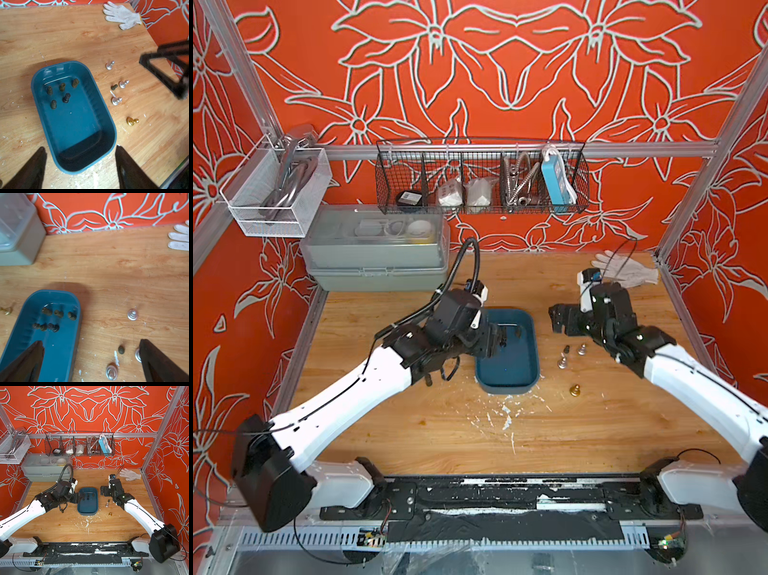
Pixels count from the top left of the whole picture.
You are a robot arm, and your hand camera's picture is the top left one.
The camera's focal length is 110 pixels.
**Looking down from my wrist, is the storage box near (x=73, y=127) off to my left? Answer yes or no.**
yes

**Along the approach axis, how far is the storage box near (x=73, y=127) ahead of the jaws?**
around 0.166 m

